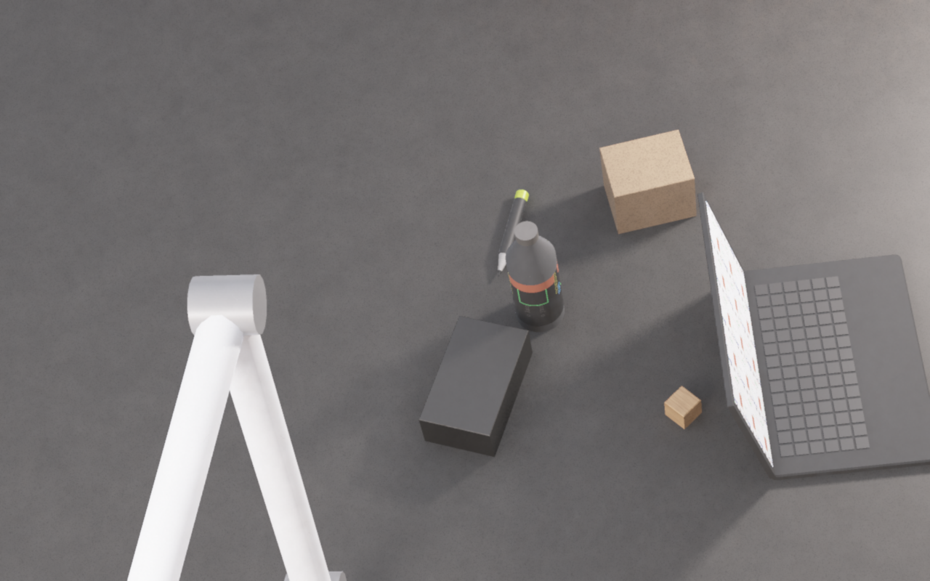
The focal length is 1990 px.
[request] Could you tell me how far apart the laptop located at (819,361) and the surface at (899,303) really are (meters)?
[reply] Approximately 0.14 metres.
[request] Can you measure the cube located at (683,407) to the surface at (184,429) (meters)?
[reply] Approximately 0.84 metres.
[request] how far away is the box located at (476,386) from the camera in this shot
[meters]
[reply] Approximately 2.57 metres.
